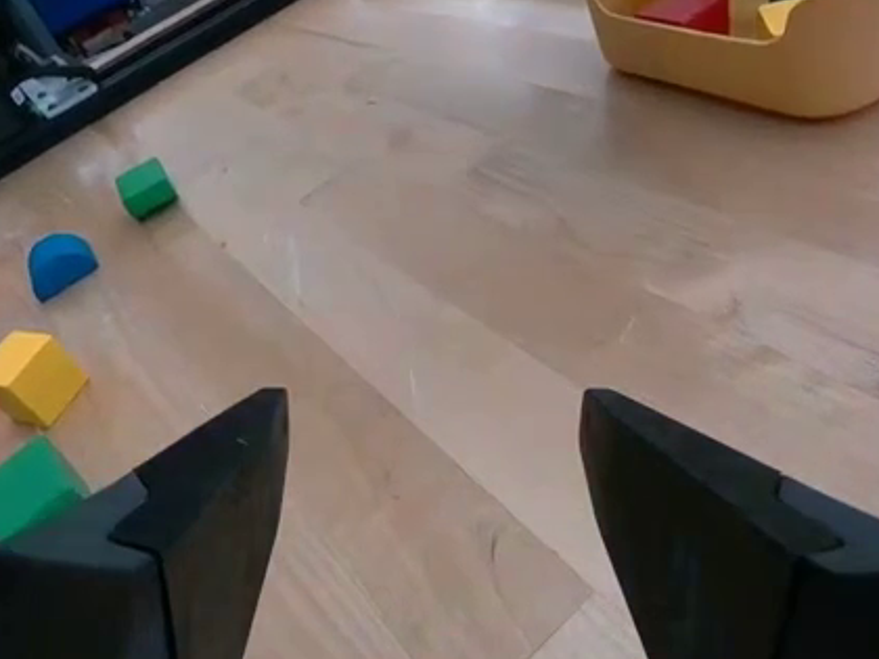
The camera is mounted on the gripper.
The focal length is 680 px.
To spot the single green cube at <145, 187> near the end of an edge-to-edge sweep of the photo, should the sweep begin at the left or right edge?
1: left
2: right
2

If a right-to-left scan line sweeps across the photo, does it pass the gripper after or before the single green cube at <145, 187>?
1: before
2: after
1

